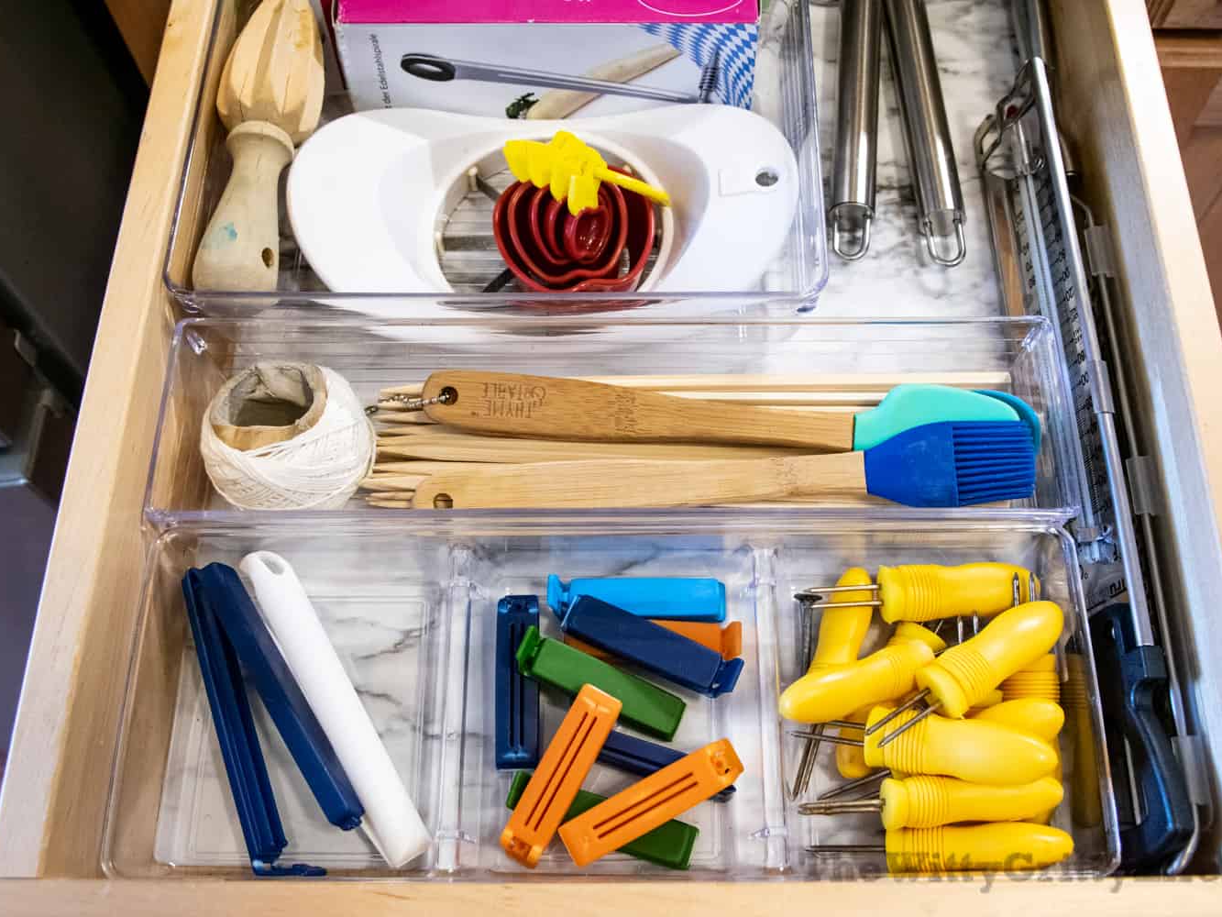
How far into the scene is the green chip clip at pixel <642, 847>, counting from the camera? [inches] 19.2 inches
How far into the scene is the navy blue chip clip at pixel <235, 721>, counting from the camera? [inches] 19.4 inches
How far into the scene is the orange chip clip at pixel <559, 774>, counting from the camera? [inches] 19.2 inches
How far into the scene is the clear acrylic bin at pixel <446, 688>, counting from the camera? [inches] 20.3 inches
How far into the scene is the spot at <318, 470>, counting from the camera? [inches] 19.9 inches
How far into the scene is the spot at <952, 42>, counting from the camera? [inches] 24.7 inches
